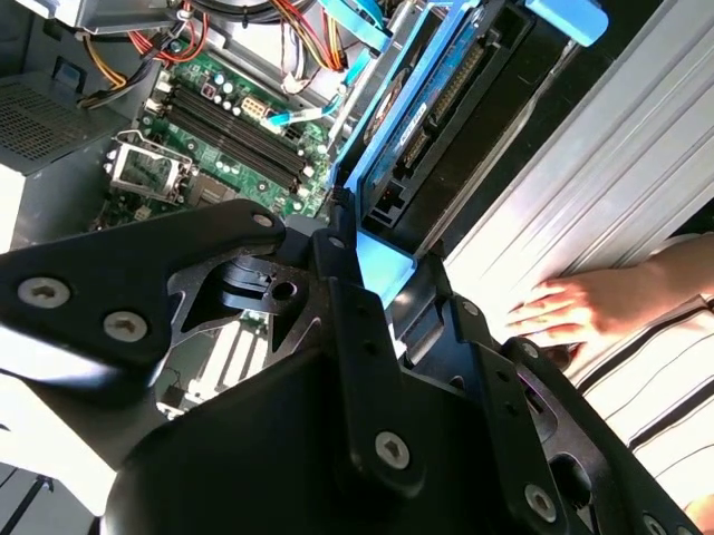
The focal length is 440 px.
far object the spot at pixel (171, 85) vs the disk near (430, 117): The spot at pixel (171, 85).
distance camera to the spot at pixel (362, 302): 9.3cm.
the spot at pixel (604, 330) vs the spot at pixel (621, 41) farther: The spot at pixel (604, 330).
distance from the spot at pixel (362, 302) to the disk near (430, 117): 6.5cm.
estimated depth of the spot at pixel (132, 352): 6.3cm.
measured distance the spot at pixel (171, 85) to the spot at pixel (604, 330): 47.5cm.
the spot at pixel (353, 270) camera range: 10.7cm.
